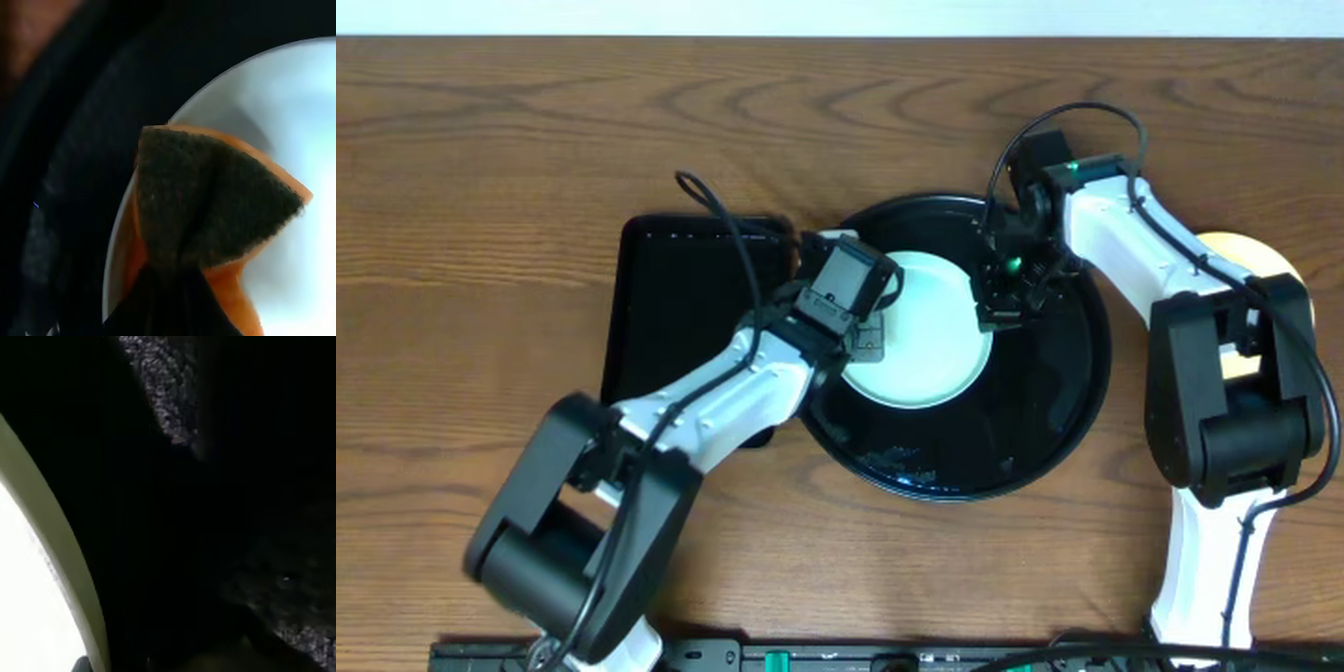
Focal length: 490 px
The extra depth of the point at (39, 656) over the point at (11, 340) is 2.9 cm.
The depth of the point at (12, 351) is 7.0 cm.
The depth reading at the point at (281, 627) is 8.6 cm.
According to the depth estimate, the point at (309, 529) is 7.6 cm from the camera.
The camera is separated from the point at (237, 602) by 8.5 cm.
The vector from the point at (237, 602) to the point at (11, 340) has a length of 5.5 cm.
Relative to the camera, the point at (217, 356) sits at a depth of 6.6 cm.
